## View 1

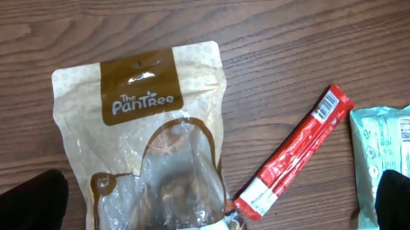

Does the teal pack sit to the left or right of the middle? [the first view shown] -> Right
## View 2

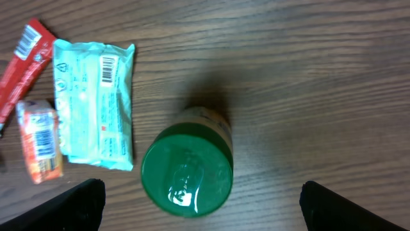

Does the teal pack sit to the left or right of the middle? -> Left
